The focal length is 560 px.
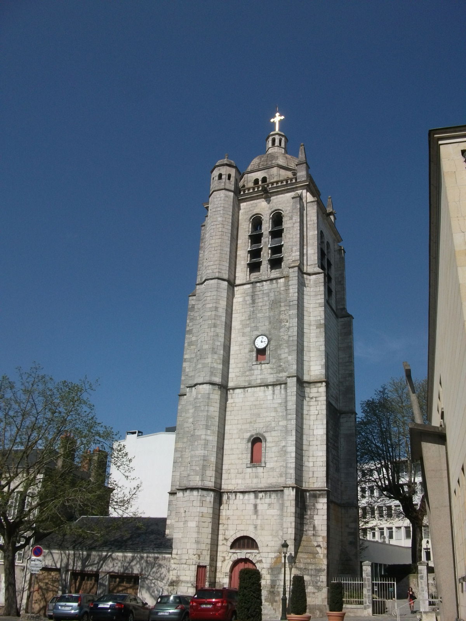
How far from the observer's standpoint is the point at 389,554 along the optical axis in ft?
171

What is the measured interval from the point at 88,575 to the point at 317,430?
13633 millimetres

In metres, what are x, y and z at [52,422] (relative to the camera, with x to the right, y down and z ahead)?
(-8.46, 5.23, 26.33)

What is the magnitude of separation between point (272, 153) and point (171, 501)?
78.1 feet

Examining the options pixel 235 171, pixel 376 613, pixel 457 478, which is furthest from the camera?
pixel 235 171

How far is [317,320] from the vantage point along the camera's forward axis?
30.1 metres

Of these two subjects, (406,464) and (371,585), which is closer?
(371,585)

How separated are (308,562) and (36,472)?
12612 mm

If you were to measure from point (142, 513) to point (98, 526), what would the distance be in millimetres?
8558

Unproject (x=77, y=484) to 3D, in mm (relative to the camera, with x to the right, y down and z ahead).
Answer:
(-7191, 8032, 25938)

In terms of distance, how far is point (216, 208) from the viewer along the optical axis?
3391 centimetres

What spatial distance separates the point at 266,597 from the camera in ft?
79.2

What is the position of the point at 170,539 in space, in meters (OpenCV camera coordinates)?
(-3.10, 11.33, 27.84)

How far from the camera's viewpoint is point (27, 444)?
2598cm

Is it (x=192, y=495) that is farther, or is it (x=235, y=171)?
(x=235, y=171)

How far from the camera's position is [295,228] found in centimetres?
3231

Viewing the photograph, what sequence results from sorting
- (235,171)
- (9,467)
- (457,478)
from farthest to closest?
(235,171) > (9,467) > (457,478)

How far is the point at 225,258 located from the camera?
106 ft

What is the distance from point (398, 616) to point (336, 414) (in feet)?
41.0

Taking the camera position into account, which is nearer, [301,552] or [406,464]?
[301,552]

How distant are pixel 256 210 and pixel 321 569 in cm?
2041

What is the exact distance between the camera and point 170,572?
990 inches

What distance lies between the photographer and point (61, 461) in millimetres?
27359
